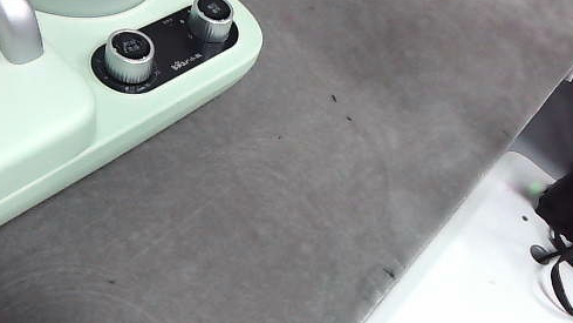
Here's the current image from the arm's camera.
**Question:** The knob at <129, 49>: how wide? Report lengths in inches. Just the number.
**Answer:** 1.3

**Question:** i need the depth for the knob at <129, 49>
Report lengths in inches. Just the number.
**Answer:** 14.5

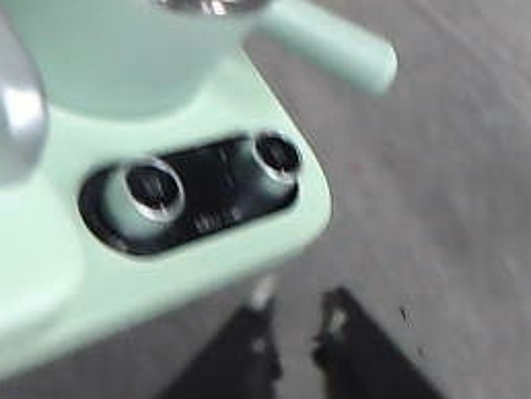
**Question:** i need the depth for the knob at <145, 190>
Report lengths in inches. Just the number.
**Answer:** 16.0

